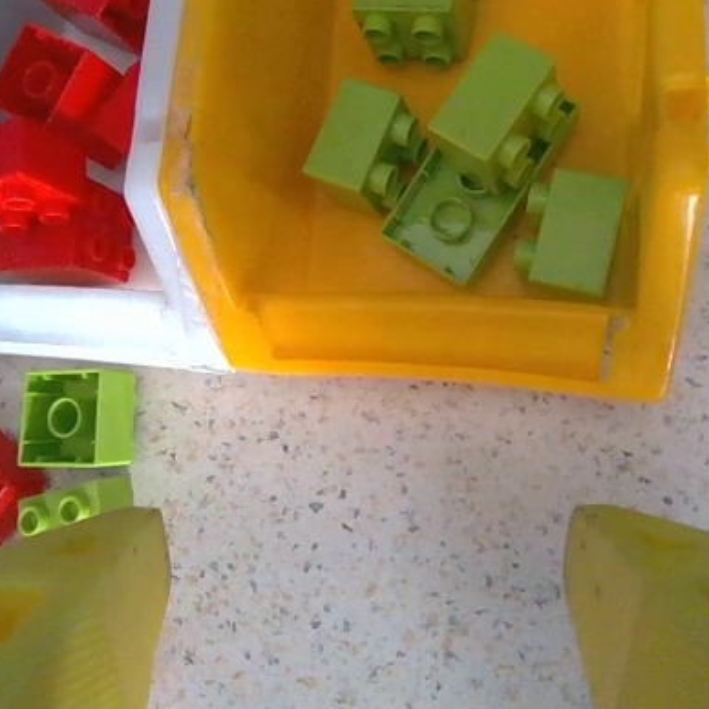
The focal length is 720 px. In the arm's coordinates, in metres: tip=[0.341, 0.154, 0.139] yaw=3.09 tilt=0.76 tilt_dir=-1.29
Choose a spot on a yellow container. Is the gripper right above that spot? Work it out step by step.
Yellow container: pixel (426, 335)
Going straight down, the gripper lands at: (493, 496)
Error right in the picture ≈ -0.009 m
Error up in the picture ≈ 0.043 m
Picture right, in the arm's axes = (cos(yaw), sin(yaw)) = (cos(3.09), sin(3.09)) = (-0.999, 0.052)
Picture up, in the arm's axes = (-sin(yaw), cos(yaw)) = (-0.052, -0.999)
Move = error right × picture right + error up × picture up = -0.009 × (-0.999, 0.052) + 0.043 × (-0.052, -0.999) = (0.007, -0.043) m
Goal = tip + move = (0.341, 0.154) + (0.007, -0.043) = (0.348, 0.111) m
Distance to move = √(0.007² + (-0.043)²) = 0.044 m
Lined up (within 0.02 m)? 0.044 ≥ 0.02, so no
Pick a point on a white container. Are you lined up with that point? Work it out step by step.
White container: pixel (42, 317)
Going straight down, the gripper lands at: (493, 496)
Error right in the picture ≈ -0.132 m
Error up in the picture ≈ 0.055 m
Picture right, in the arm's axes = (cos(yaw), sin(yaw)) = (cos(3.09), sin(3.09)) = (-0.999, 0.052)
Picture up, in the arm's axes = (-sin(yaw), cos(yaw)) = (-0.052, -0.999)
Move = error right × picture right + error up × picture up = -0.132 × (-0.999, 0.052) + 0.055 × (-0.052, -0.999) = (0.129, -0.062) m
Goal = tip + move = (0.341, 0.154) + (0.129, -0.062) = (0.470, 0.092) m
Distance to move = √(0.129² + (-0.062)²) = 0.143 m
Lined up (within 0.02 m)? 0.143 ≥ 0.02, so no
